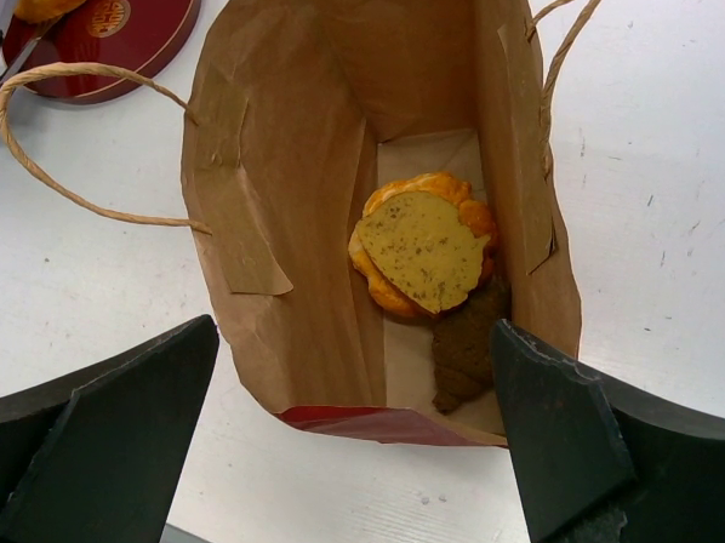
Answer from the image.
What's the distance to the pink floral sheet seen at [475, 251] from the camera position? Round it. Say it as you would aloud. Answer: Not in view
how far apart the orange ridged bun seen at [438, 187] and the spot at [257, 459]
Round it. Say it as you would aloud. Answer: Thirty-one centimetres
